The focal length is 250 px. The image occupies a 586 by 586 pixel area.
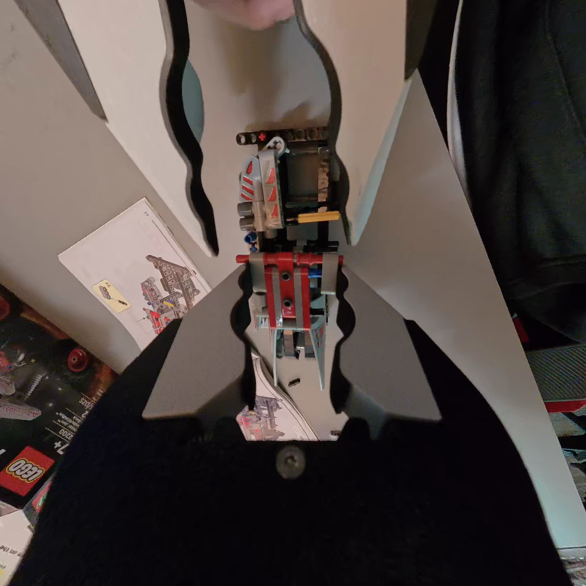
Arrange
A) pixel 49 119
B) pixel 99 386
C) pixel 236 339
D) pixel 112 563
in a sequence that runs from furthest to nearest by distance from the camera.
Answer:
pixel 99 386 → pixel 49 119 → pixel 236 339 → pixel 112 563

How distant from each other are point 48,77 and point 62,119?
0.025 metres

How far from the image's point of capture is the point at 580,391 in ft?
0.981

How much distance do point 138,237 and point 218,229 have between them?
0.079m

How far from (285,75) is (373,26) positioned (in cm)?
12.5

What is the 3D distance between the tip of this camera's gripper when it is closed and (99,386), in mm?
315

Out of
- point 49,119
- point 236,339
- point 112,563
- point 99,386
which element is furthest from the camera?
point 99,386

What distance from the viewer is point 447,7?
0.165 metres

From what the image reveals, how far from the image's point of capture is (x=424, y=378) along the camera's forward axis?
72 mm

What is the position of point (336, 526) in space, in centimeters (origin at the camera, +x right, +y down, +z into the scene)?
(0.7, 4.0, 4.2)

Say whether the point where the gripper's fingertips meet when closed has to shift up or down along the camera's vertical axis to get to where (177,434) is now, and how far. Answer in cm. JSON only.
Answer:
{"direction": "down", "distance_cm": 4.8}

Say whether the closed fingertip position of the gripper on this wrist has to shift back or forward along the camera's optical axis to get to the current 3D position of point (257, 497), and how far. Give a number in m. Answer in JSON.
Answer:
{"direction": "back", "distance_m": 0.108}

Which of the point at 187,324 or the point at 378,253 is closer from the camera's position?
the point at 187,324

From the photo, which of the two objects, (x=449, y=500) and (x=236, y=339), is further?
(x=236, y=339)

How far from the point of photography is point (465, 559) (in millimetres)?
39

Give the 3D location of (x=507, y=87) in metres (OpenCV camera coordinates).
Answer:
(0.138, -0.132, 0.158)

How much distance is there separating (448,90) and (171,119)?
0.686ft

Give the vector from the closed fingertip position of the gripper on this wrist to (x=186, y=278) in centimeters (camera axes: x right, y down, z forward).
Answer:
(-10.6, 0.0, 9.3)

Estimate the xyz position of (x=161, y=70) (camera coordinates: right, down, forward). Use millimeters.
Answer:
(-37, -62, 69)

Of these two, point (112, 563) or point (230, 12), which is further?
point (230, 12)

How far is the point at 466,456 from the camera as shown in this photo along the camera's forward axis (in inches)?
2.15

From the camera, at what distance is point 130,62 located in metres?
0.068

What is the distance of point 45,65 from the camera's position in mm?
172

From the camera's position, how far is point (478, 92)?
0.173 m

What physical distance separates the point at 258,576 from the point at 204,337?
61 mm

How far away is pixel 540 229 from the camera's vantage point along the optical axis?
0.197 m

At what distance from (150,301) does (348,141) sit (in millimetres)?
257
